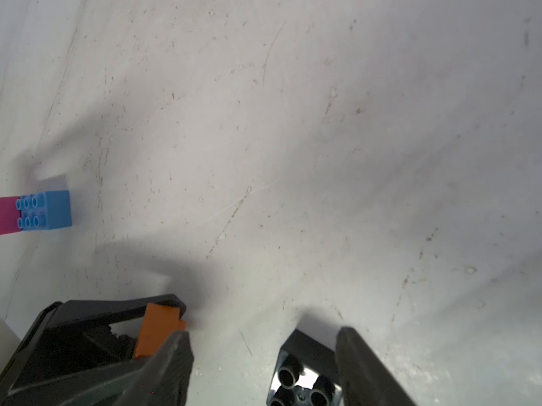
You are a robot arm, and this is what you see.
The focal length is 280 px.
**How much distance separates the camera from the spot at pixel (372, 204)?**
approx. 5 inches

**Work out how far the spot at pixel (372, 278) is from the camera's viewpoint.**
approx. 5 inches

**Checking: how far is the spot at pixel (92, 105) from the spot at pixel (514, 335)?**
approx. 12 inches

**What is the direct line distance between the spot at pixel (6, 137) and the spot at pixel (69, 14)?**
approx. 7 inches

**Work out how far the spot at pixel (69, 14) is from the camera's viewpoint.**
approx. 9 inches

**What distance is the spot at pixel (532, 189) from the camera at?**
approx. 4 inches

**Camera-to-spot at pixel (92, 105) range?**
approx. 9 inches

